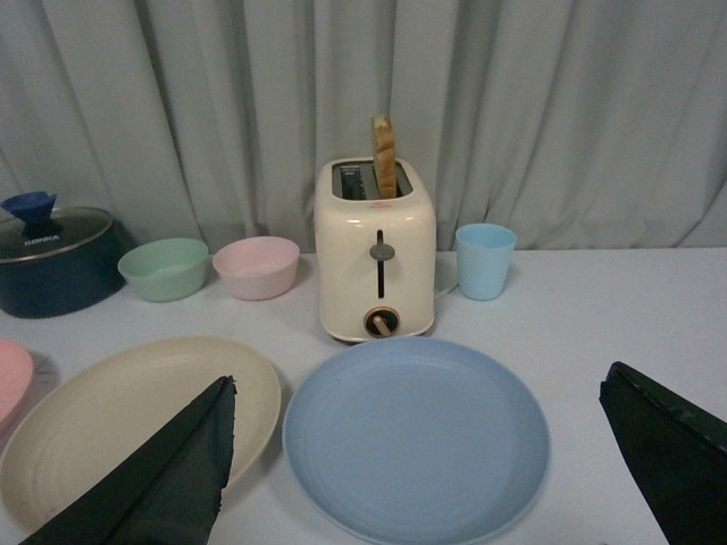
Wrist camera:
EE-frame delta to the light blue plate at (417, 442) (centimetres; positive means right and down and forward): +3.9, +25.5, +19.6
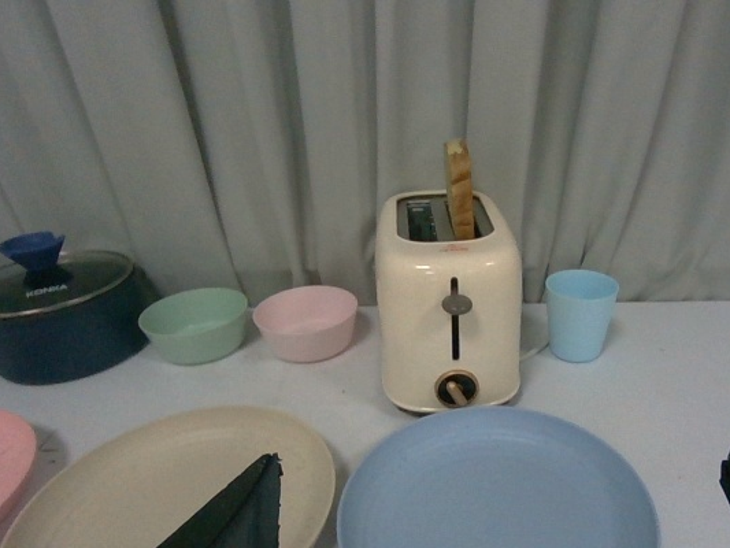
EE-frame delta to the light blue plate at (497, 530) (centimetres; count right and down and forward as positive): +3.7, +25.6, +19.9
